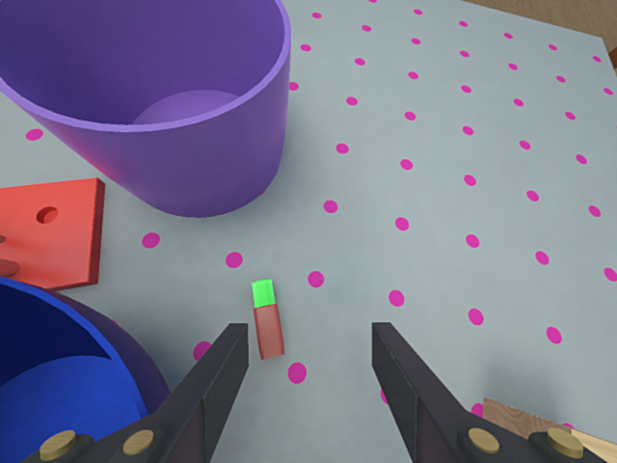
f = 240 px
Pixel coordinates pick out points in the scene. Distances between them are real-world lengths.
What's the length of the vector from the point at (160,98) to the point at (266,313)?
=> 184 mm
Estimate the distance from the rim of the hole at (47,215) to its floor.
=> 5 mm
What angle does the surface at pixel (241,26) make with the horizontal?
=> 89 deg
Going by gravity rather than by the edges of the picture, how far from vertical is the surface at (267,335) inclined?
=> 90 deg
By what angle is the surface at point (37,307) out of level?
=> 68 deg
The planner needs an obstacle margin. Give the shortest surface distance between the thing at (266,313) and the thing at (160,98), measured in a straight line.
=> 52 mm
